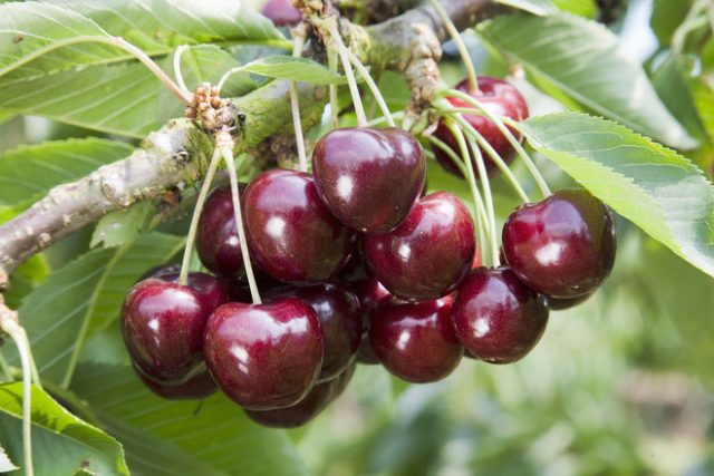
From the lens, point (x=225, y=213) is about 31.4 centimetres away.
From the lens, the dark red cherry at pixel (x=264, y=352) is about 27.9 centimetres away.
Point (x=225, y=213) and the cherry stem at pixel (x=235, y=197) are 2.4 centimetres apart.
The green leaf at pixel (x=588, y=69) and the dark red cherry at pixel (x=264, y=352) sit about 16.5 centimetres from each other.
